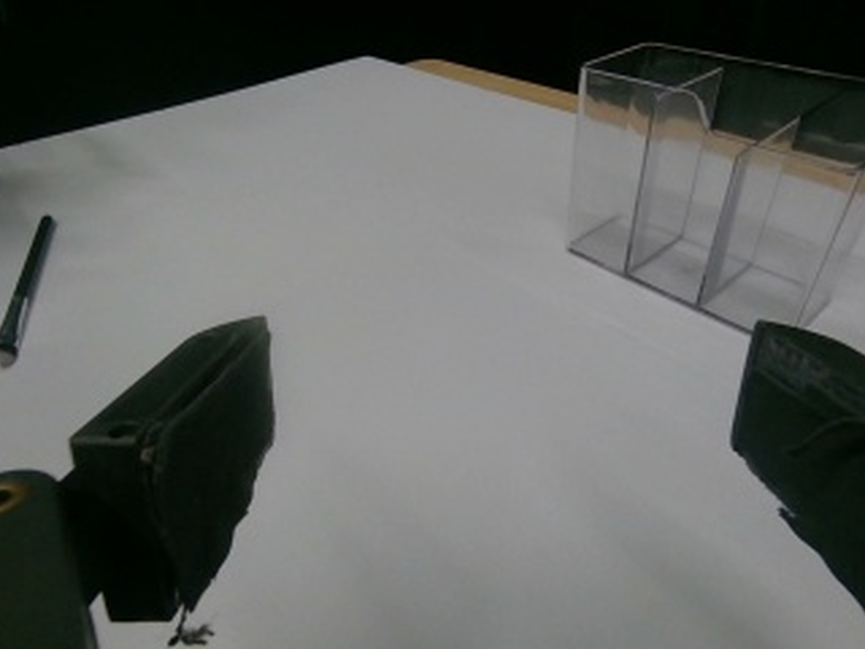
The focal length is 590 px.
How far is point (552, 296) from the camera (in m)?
0.305
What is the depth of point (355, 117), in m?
0.530
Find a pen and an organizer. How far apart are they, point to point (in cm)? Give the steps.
Pen: at (6, 344), depth ≈ 28.2 cm
Organizer: at (733, 150), depth ≈ 24.5 cm
Gap across the image ≈ 34.3 cm
Depth gap = 28.2 - 24.5 = 3.7 cm
Straight-line distance = √(gap across the image² + depth gap²) = √(34.3² + 3.7²) = 34.5 cm
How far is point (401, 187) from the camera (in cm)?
41.5
